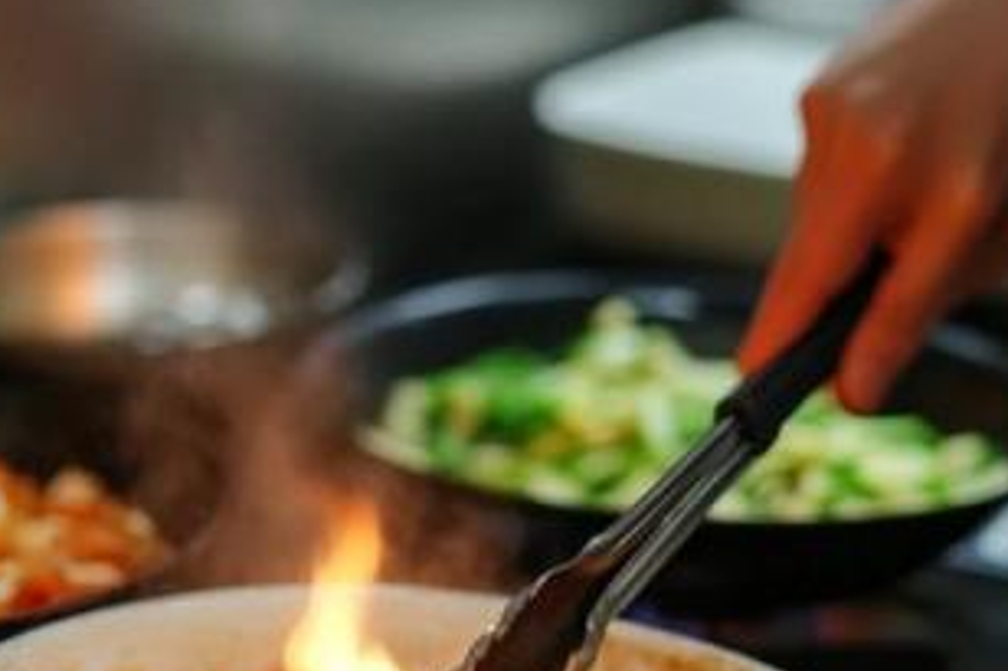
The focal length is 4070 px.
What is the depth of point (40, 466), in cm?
148.5
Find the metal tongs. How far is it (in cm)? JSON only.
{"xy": [603, 577], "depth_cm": 114.3}
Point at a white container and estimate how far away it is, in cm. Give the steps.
Location: (682, 139)
Edge pixels: (554, 178), (819, 67)
Span in the image = sqrt((819 - 554)**2 + (178 - 67)**2) = 287 px
Real span ~ 13.3 cm
Distance = focal length * real span / span in the image = 4070 * 13.3 / 287 = 188.6 cm
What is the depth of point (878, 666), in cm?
144.2
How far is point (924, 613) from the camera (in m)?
1.51
